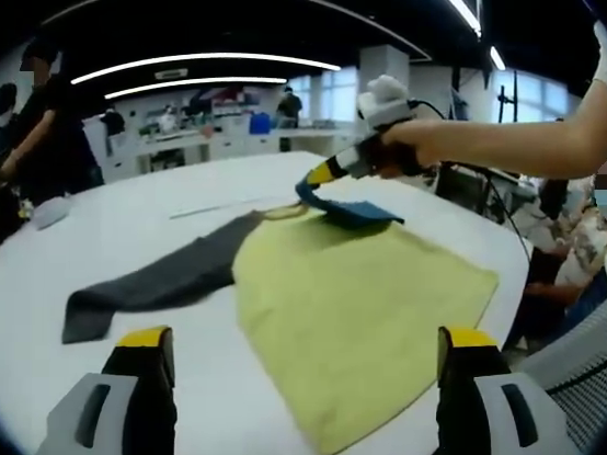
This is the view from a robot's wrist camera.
Can you estimate how far the blue sleeve @ x=355, y=208 is from the shirt @ x=355, y=303 (cm)?

27.4 cm

What's the camera depth reading for the blue sleeve @ x=355, y=208 (cm)?

50.8 cm

I want to know how far the collar @ x=286, y=208 is from the surface at x=376, y=48. In cm, please.

463.2 cm

Find the distance between the collar @ x=286, y=208 and the camera. In cm, please.

51.4 cm

Could you estimate how far the shirt @ x=355, y=303 is from the camera (cm)?

27.5 cm

Camera-to-surface at x=232, y=99 range (cm)?

479.4 cm

Figure out whether the surface at x=140, y=336 or the surface at x=345, y=116 is nearer the camera.

the surface at x=140, y=336

Let me know the depth of the surface at x=447, y=126. In cm, please.

23.5 cm

